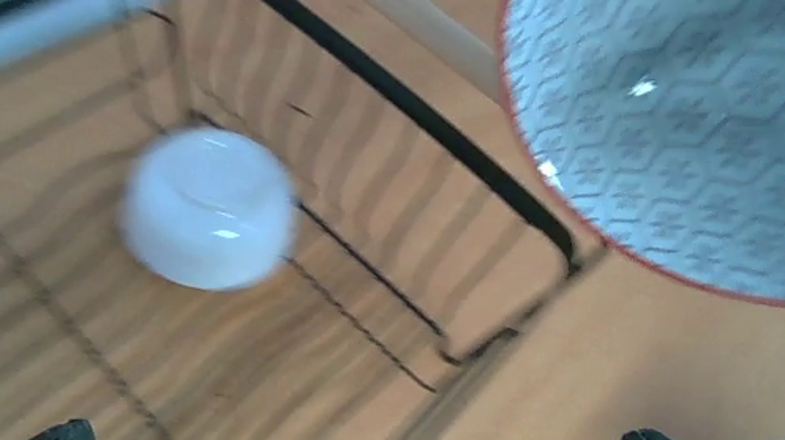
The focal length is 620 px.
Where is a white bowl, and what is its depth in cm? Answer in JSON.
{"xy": [207, 208], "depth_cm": 37.1}
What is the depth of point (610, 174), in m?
0.17
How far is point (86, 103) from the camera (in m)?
0.49
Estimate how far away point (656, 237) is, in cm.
16.4
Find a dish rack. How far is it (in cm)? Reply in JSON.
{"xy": [261, 413], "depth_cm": 38.9}
